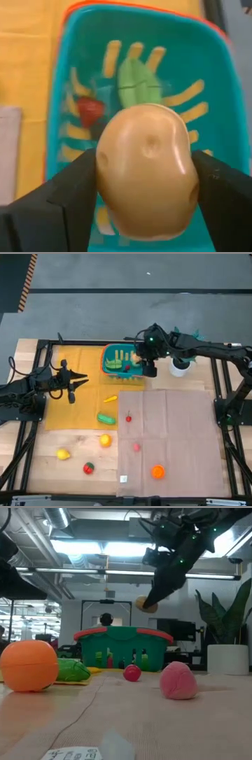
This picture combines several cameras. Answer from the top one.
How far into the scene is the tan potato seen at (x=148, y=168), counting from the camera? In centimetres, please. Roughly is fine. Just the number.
9
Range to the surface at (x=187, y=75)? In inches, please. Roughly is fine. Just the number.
11
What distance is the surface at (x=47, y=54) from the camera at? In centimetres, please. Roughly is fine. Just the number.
28
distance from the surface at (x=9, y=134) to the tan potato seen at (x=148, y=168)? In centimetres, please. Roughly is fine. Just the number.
21
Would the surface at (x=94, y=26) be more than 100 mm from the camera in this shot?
Yes
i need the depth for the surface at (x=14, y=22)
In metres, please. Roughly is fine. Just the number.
0.28
